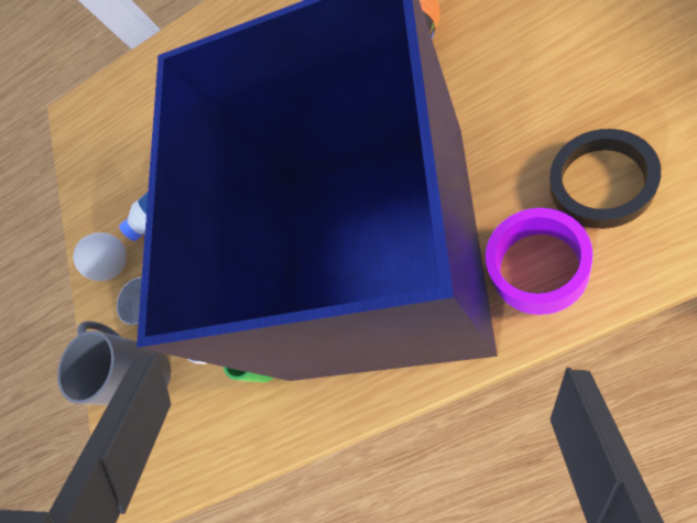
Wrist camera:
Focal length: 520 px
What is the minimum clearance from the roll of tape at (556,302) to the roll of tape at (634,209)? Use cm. 1.3 cm
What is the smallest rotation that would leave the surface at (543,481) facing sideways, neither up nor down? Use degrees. 90°
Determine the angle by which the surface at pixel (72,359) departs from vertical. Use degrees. 0°
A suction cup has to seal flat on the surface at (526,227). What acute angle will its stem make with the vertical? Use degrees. 90°
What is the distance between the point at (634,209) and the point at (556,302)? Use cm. 11.9 cm
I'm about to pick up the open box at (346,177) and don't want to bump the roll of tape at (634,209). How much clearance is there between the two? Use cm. 8.0 cm
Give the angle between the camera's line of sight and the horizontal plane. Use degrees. 62°
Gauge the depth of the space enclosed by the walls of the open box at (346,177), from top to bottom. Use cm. 23.9 cm
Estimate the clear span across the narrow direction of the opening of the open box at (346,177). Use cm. 21.8 cm
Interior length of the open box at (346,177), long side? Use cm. 25.2 cm
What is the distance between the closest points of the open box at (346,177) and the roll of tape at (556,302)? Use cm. 0.7 cm
